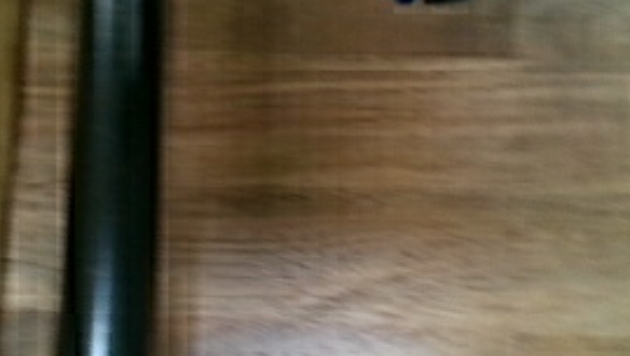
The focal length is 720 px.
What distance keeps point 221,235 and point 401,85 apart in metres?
0.076

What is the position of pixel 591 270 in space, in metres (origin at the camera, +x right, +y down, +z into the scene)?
(0.085, 0.028, 0.226)

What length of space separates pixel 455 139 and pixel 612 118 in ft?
0.166

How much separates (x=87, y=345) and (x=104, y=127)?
4.7 cm

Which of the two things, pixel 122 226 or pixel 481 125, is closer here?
pixel 122 226

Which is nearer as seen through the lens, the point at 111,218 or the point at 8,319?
the point at 111,218

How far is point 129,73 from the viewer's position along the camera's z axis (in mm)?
163

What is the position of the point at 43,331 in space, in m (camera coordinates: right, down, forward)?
(-0.082, 0.046, 0.216)

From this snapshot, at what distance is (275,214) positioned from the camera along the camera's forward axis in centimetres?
22.7

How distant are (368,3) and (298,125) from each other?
0.048m

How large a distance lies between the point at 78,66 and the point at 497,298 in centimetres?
14.0

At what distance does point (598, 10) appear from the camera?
0.243 meters

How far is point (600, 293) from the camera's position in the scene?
0.225m

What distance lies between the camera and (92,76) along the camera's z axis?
0.163 m

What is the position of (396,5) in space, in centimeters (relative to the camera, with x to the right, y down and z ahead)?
(2.7, -5.7, 24.2)

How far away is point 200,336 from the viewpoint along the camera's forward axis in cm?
21.9

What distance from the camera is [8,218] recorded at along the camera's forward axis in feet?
0.727

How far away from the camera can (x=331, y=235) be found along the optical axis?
0.227m

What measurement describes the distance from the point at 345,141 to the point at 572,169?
7.2 cm

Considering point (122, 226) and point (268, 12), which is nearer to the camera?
point (122, 226)

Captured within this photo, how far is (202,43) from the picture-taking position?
23.8cm
